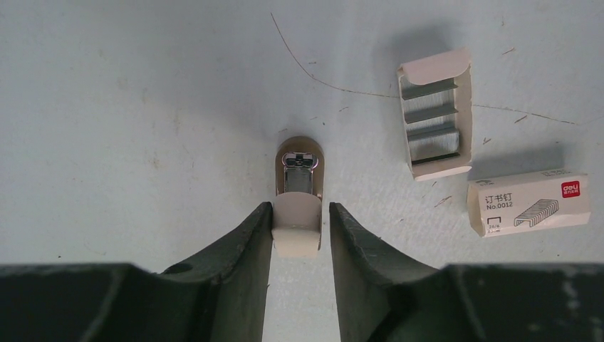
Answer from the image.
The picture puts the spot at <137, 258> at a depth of 8.7 inches.
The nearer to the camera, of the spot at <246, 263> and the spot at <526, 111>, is the spot at <246, 263>.
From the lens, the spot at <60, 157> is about 7.2 inches away.
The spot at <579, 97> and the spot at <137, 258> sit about 11.4 inches from each other.
